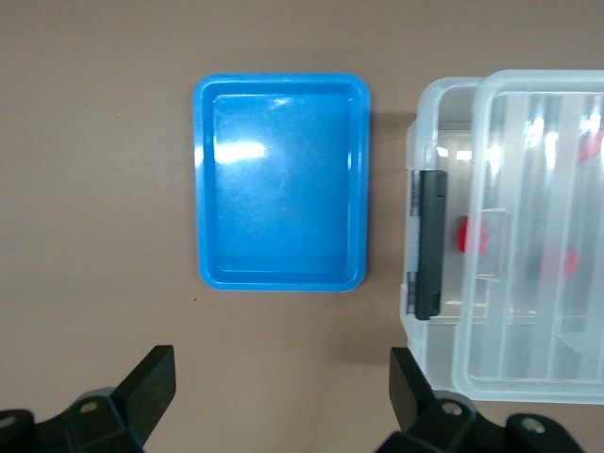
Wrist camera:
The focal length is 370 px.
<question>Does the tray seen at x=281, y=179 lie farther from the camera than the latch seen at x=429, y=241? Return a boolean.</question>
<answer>True</answer>
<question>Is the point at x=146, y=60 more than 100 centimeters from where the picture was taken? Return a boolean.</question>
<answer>False</answer>
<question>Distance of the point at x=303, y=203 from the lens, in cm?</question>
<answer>Approx. 59.4 centimeters.</answer>
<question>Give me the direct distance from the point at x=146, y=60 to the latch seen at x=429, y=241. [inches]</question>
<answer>Approx. 19.7 inches.</answer>
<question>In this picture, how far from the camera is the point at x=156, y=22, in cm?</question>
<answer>Approx. 55.9 centimeters.</answer>
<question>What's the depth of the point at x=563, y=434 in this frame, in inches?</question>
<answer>Approx. 3.7 inches.</answer>
